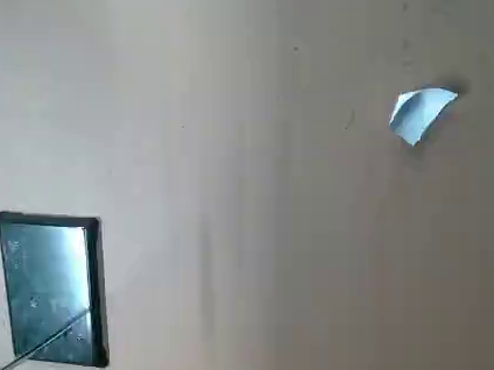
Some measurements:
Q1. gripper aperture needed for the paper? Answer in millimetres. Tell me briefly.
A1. Approximately 60 mm.

